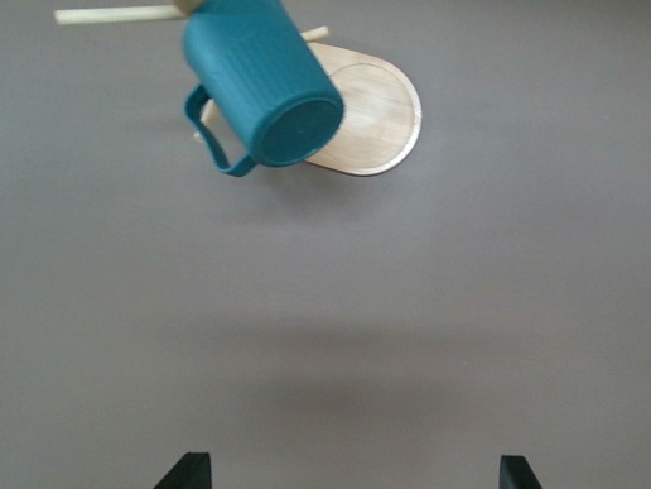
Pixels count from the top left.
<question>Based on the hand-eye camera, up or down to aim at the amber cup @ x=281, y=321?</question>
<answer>I can't see the amber cup here.</answer>
